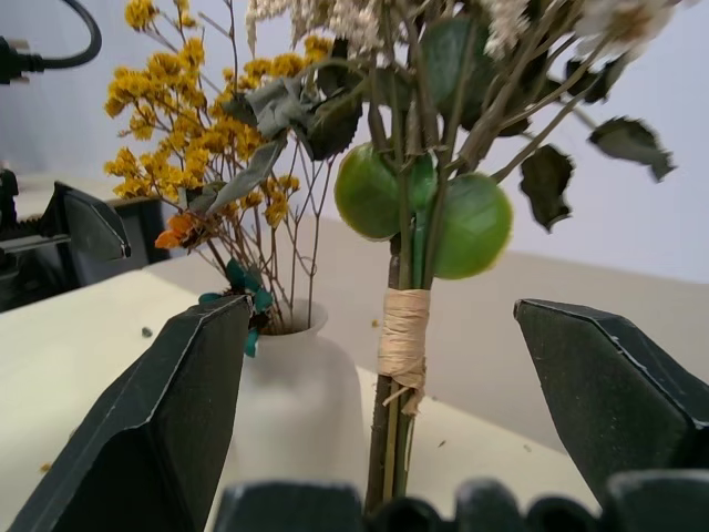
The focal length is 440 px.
Depth of the point at x=572, y=410 from the viewer? Round it. Spell it out.

eight centimetres

Tell me how much more distant the point at x=339, y=195 is than the point at x=147, y=368. Round it. Spell it out.

seven centimetres

Find the distance between the point at x=147, y=368 and the point at x=61, y=232. Round it. Spell it out.

nineteen centimetres

Tell me which of the point at x=421, y=395 and the point at x=61, y=232 sits nearer to the lens.

the point at x=421, y=395

Say which is nearer to the lens: the point at x=606, y=376 or the point at x=258, y=364.

the point at x=606, y=376

How long would a straight line from the point at x=339, y=195 to the point at x=421, y=395 be? Round it. Spell it out.

six centimetres

Please compute the straight-line distance between the point at x=258, y=364 and the point at x=606, y=376. Round it. Spell it out.

nineteen centimetres

